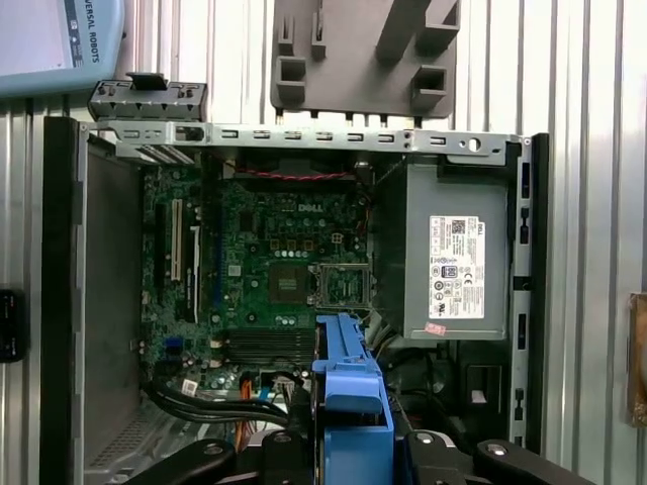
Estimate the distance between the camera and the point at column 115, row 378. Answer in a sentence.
From the lens, the point at column 115, row 378 is about 381 mm away.

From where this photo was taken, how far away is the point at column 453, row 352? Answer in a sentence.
The distance between the lens and the point at column 453, row 352 is 452 mm.

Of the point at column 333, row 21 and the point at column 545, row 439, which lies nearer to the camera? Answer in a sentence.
Between the point at column 333, row 21 and the point at column 545, row 439, the lens is nearest to the point at column 545, row 439.

